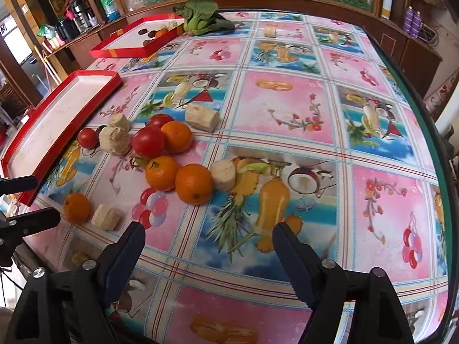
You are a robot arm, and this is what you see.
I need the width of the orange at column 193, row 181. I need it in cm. Approximately 3.3 centimetres.
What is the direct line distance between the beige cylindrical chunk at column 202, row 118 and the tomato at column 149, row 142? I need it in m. Approximately 0.067 metres.
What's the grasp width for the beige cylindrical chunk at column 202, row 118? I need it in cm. Approximately 2.6 centimetres.
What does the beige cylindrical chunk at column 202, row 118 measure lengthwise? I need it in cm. Approximately 3.9 centimetres.
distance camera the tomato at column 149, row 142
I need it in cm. Approximately 17.7 centimetres.
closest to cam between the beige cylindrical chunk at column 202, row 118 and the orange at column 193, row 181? The orange.
